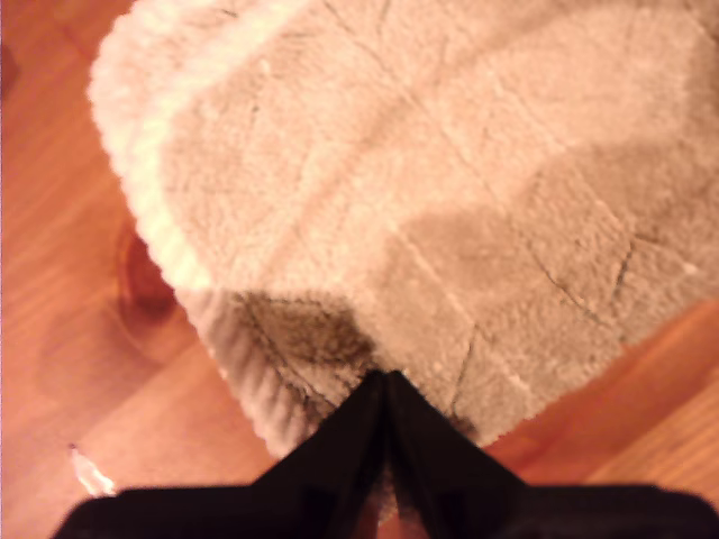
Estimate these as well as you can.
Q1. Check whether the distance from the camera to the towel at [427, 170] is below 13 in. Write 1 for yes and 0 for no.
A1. 1

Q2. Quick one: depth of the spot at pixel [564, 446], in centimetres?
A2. around 13.2 cm

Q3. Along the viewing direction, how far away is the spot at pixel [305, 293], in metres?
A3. around 0.131 m

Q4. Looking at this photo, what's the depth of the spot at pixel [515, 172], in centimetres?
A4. around 12.8 cm

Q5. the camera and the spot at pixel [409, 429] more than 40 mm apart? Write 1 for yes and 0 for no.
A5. 1

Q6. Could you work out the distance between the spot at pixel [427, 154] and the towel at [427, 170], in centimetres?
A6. around 0.4 cm

